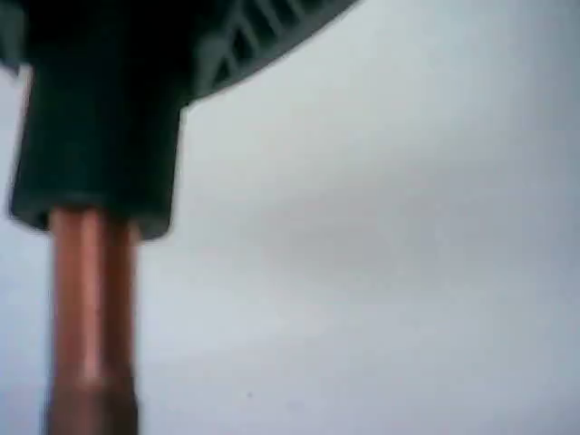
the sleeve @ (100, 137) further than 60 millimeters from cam yep
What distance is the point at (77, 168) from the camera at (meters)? about 0.069 meters
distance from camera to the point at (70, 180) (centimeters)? about 6.9 centimeters
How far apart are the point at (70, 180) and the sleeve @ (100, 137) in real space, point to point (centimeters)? about 0.9 centimeters
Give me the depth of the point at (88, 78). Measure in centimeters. about 7.3 centimeters
